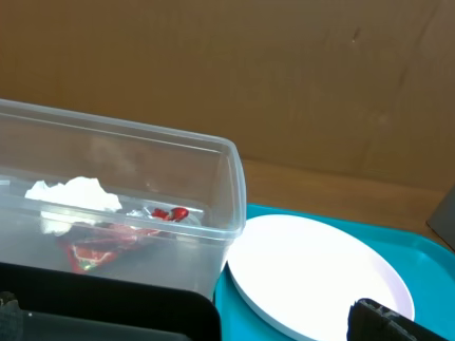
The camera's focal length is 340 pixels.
To center on the red wrapper at pixel column 107, row 245, the arm must translate left.
With respect to the fingers, the black tray at pixel column 59, row 294 is located on the left.
Along where the gripper points, the separation between its tips and the red wrapper at pixel column 107, row 245 is 0.143m.
In the pointing direction, the distance still to close between the jaws and the black tray at pixel column 59, row 294 is 0.134m.
